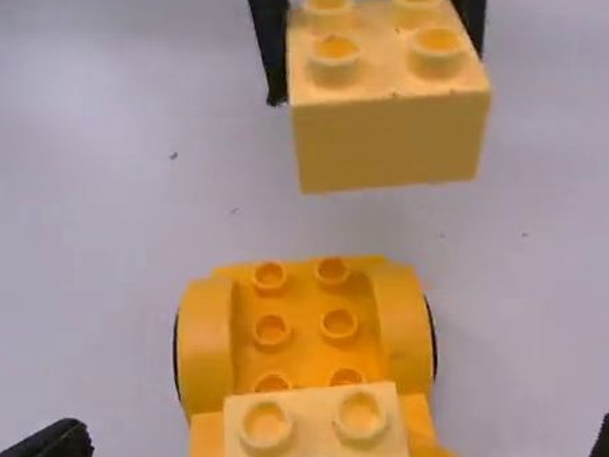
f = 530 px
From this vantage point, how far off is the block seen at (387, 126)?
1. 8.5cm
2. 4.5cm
1

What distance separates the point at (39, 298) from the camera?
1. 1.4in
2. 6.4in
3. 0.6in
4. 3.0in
2

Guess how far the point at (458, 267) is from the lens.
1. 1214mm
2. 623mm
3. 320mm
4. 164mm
4

